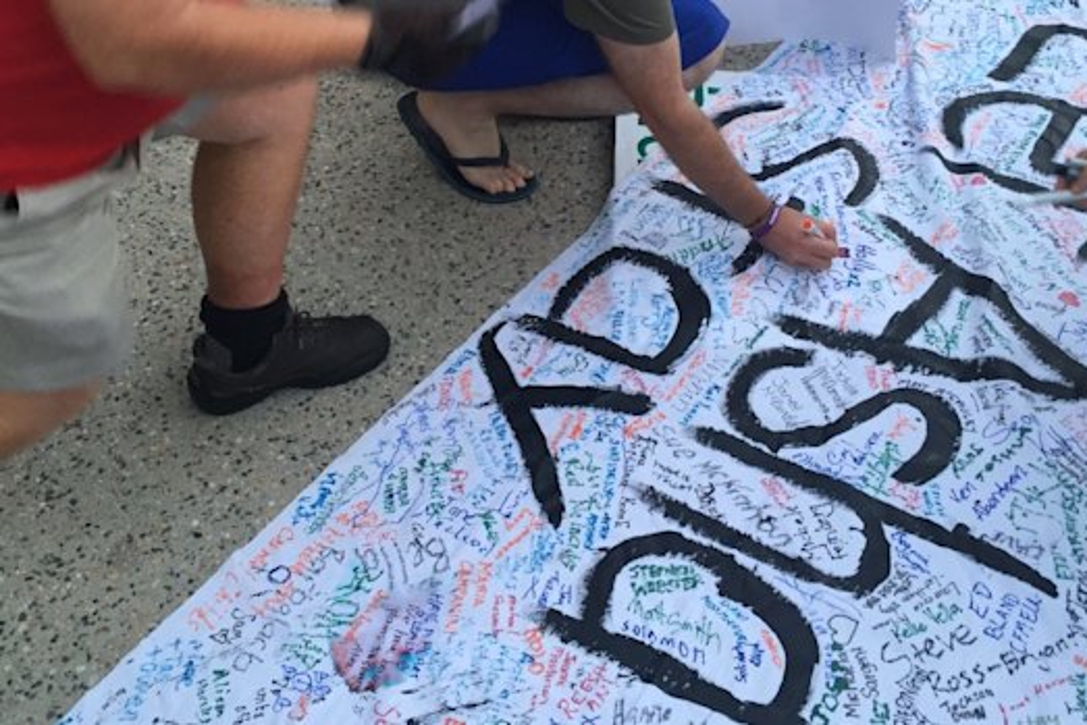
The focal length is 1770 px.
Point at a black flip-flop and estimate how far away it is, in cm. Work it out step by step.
Position in the image: (454, 163)
Edges: (400, 115), (518, 200)
Apparent size = √((518 - 400)² + (200 - 115)²) = 145 px
Actual size ≈ 22.8 cm
Distance = focal length · actual size / apparent size = 1770 · 22.8 / 145 = 278.3 cm
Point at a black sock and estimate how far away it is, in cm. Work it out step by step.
Position in the image: (246, 329)
Edges: (208, 333), (285, 323)
Apparent size = √((285 - 208)² + (333 - 323)²) = 78 px
Actual size ≈ 10.5 cm
Distance = focal length · actual size / apparent size = 1770 · 10.5 / 78 = 238.3 cm
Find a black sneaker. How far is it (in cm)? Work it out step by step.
Position in the image: (287, 362)
Edges: (188, 387), (387, 335)
Apparent size = √((387 - 188)² + (387 - 335)²) = 206 px
Actual size ≈ 28.8 cm
Distance = focal length · actual size / apparent size = 1770 · 28.8 / 206 = 247.5 cm
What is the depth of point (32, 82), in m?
1.893
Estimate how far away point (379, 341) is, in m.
2.522
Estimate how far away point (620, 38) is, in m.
2.358
